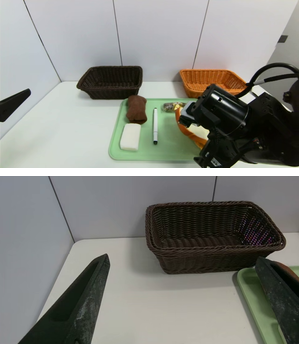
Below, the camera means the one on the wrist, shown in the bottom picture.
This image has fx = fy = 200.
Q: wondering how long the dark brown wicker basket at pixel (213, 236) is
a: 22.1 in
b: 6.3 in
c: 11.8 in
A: c
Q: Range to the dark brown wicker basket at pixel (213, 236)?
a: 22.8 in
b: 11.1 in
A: a
